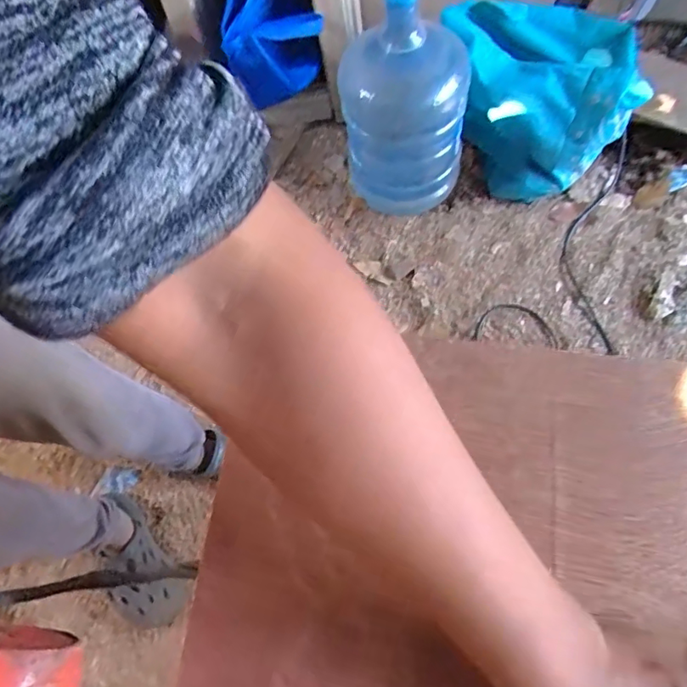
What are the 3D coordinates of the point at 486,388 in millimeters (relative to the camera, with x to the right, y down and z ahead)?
(89, 28, 332)

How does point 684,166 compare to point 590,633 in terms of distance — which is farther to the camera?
point 684,166

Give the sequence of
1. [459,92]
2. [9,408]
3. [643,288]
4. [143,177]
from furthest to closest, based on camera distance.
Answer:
[643,288]
[459,92]
[9,408]
[143,177]

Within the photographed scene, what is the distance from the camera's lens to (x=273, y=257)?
178 millimetres

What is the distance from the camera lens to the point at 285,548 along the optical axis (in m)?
0.31

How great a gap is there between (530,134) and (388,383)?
1.09m

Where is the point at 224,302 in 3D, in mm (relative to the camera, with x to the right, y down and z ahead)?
(-40, -14, 178)

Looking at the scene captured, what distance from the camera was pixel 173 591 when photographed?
3.245 ft

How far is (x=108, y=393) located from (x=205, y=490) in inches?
18.29

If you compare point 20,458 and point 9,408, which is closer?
point 9,408

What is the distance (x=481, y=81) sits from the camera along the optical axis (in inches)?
45.49

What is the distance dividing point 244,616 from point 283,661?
3.2cm

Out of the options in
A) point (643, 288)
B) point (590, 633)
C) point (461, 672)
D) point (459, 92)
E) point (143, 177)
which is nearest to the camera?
point (143, 177)

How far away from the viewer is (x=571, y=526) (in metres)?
0.30

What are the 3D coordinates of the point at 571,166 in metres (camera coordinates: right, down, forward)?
(0.481, -0.376, 1.121)

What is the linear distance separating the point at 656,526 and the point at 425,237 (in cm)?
99.8

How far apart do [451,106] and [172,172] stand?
98.9 cm

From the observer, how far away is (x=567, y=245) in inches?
47.37

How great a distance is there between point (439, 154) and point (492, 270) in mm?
290

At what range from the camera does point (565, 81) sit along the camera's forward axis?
1.05m

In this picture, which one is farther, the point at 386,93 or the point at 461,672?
the point at 386,93

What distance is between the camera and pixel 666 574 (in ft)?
0.96

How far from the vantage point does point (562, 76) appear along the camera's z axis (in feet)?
3.45
